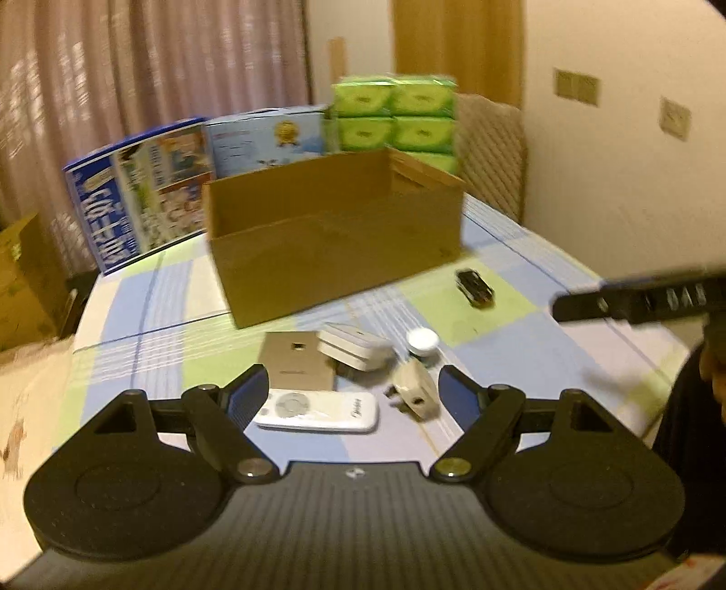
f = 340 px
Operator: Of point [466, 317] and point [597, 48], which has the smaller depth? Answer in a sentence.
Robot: It's point [466, 317].
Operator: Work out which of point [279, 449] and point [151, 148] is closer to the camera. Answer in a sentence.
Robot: Point [279, 449] is closer to the camera.
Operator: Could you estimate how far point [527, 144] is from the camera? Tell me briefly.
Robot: 982 millimetres.
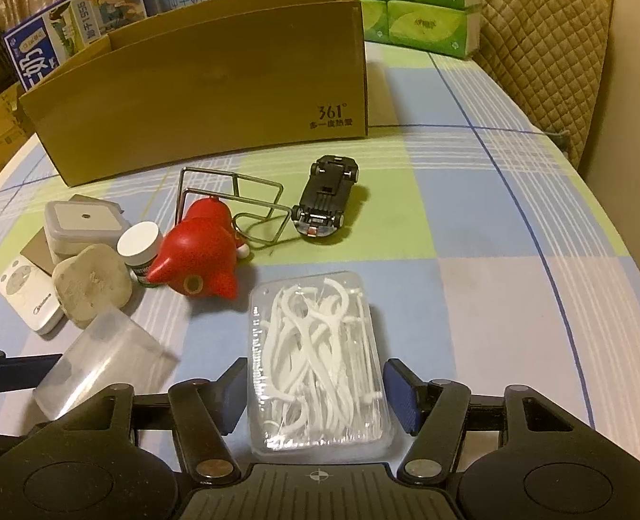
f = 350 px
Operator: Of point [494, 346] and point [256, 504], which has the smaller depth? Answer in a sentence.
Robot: It's point [256, 504].
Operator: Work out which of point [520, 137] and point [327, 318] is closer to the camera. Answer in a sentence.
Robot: Point [327, 318] is closer to the camera.
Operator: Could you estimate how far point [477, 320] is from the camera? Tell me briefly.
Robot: 178 millimetres.
